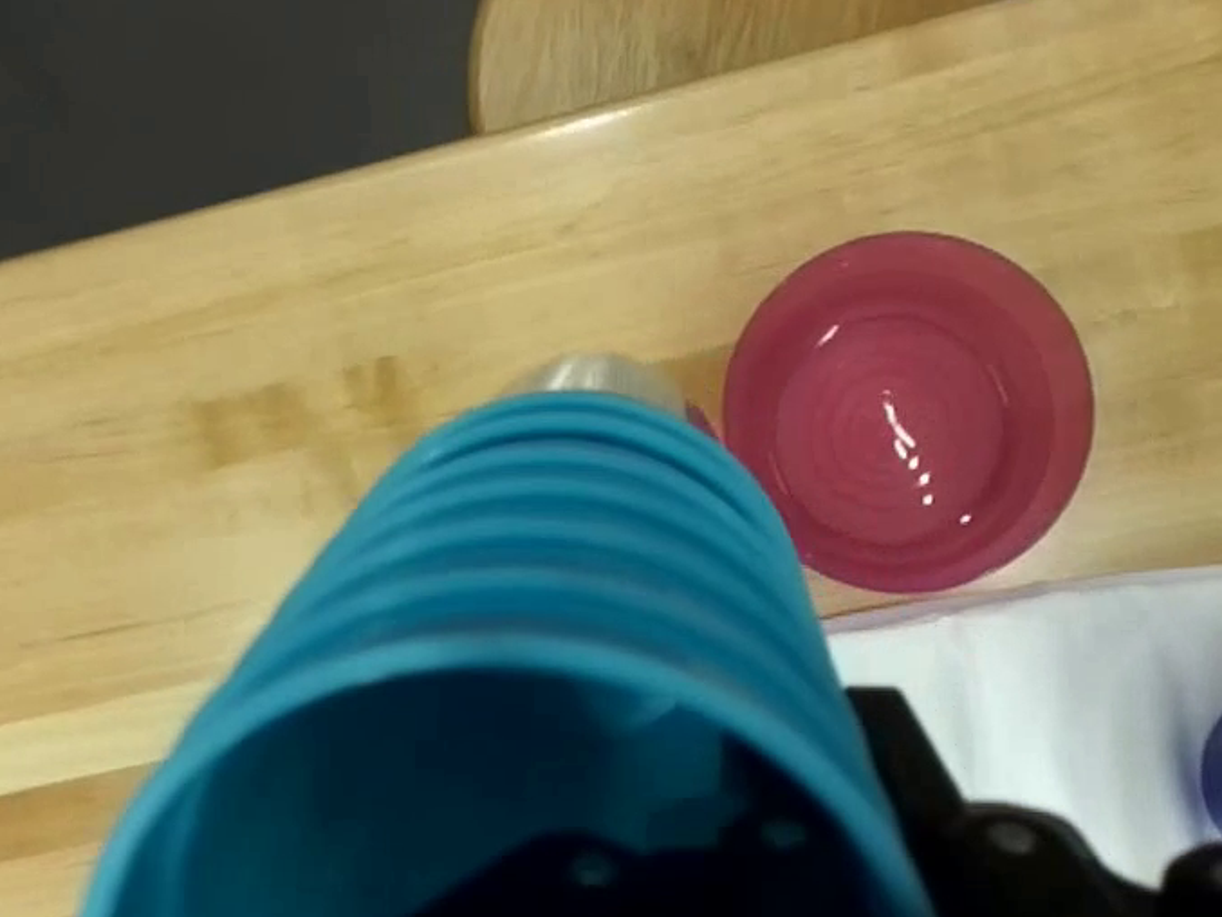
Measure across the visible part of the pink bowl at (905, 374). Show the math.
Physical size ≈ 12.3 cm
Edge pixels: (818, 257), (1011, 558)
Size in pixels = √((1011 - 818)² + (558 - 257)²) = 358 px
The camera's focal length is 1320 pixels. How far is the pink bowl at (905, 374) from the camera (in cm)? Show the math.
Depth = focal length · physical size / size in pixels = 1320 · 12.3 / 358 = 45.4 cm
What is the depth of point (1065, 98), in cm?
48.5
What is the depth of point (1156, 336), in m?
0.479
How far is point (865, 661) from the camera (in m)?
0.483
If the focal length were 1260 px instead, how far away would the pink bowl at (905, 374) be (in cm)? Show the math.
Depth = focal length · physical size / size in pixels = 1260 · 12.3 / 358 = 43.3 cm
